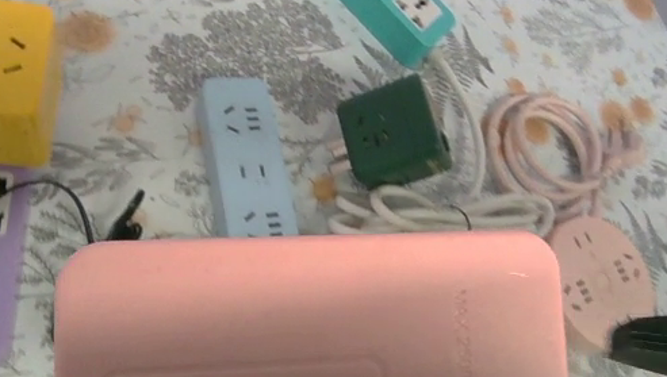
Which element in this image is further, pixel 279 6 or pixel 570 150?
pixel 570 150

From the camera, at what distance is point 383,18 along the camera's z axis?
457mm

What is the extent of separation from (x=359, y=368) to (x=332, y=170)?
1.132 feet

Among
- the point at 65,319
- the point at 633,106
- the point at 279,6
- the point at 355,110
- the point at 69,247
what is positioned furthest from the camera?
the point at 633,106

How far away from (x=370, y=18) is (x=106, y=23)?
200 millimetres

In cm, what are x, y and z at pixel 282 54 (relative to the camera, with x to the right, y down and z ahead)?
(-3.8, -9.8, 42.9)

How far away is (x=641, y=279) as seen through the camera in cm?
46.4

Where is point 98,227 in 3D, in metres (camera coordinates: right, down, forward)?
(-0.137, 0.023, 0.331)

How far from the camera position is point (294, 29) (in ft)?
1.45

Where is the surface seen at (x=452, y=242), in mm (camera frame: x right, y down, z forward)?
(14, 6, 71)

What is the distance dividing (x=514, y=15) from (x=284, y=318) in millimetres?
550

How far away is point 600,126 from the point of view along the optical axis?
1.812 ft

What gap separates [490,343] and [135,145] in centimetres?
32.5

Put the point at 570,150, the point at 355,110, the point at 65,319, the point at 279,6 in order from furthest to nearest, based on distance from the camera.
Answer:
the point at 570,150, the point at 279,6, the point at 355,110, the point at 65,319

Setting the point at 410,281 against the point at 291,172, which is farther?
the point at 291,172

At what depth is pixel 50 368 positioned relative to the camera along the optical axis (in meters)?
0.30

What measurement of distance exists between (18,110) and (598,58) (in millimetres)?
530

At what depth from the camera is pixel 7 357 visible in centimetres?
28.9

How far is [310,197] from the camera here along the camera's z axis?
0.40 metres

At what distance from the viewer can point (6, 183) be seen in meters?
0.29

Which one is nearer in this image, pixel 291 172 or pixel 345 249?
pixel 345 249

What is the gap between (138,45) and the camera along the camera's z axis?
15.06 inches
